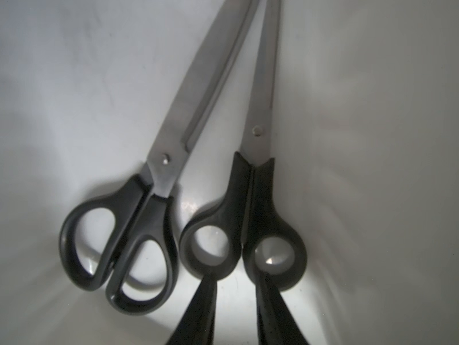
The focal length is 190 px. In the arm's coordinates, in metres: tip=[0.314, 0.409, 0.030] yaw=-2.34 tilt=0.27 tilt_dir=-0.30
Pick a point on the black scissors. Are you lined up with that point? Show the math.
Black scissors: at (140, 203)
Where the gripper would land: (239, 268)
Error right in the image: about -0.050 m
Error up in the image: about 0.033 m
Image right, in the arm's axes = (cos(yaw), sin(yaw)) = (cos(-2.34), sin(-2.34)) = (-0.696, -0.718)
Image up, in the arm's axes = (-sin(yaw), cos(yaw)) = (0.718, -0.696)
Move = error right * image right + error up * image up = -0.050 * (-0.696, -0.718) + 0.033 * (0.718, -0.696) = (0.058, 0.013) m
Target = tip + move = (0.314, 0.409) + (0.058, 0.013) = (0.372, 0.422) m
Distance to move = sqrt(0.058^2 + 0.013^2) = 0.059 m
Lined up (within 0.02 m)? 0.059 >= 0.02, so no
